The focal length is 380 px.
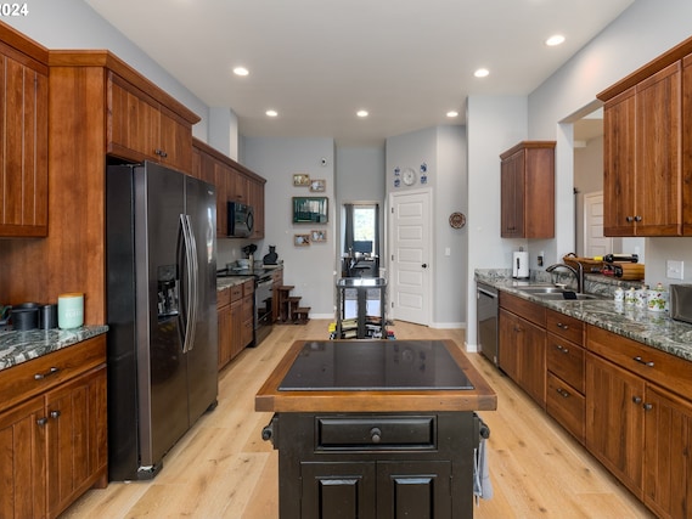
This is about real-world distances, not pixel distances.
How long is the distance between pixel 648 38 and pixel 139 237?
3.62 m

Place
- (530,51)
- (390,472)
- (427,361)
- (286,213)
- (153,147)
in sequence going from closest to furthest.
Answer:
(390,472) → (427,361) → (153,147) → (530,51) → (286,213)

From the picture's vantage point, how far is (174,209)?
95.8 inches

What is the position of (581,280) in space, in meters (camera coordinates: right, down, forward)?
(2.03, 0.18, 3.15)

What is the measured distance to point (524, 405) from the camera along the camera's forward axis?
313cm

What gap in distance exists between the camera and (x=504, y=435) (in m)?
2.65

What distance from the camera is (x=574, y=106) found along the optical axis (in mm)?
3492

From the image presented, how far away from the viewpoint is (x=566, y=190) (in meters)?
3.78

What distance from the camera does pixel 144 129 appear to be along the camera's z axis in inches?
94.9

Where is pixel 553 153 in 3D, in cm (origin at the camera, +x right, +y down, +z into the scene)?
(216, -109, 381)

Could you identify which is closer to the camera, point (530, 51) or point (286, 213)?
point (530, 51)

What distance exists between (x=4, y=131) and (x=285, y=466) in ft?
6.53

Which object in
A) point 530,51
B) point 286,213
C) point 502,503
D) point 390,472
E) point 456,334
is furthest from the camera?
point 286,213

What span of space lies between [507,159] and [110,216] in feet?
12.8

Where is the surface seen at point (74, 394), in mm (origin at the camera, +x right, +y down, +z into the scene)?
(-1325, 662, 1911)

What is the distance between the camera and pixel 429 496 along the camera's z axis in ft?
3.93

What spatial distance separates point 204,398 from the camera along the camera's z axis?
2922 mm

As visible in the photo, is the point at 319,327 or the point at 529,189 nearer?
the point at 529,189

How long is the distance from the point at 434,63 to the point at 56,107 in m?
3.19

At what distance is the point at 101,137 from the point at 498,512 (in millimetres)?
2857

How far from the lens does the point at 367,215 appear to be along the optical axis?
33.7 ft

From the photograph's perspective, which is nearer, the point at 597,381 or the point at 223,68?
the point at 597,381

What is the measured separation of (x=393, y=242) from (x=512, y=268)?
7.85 ft
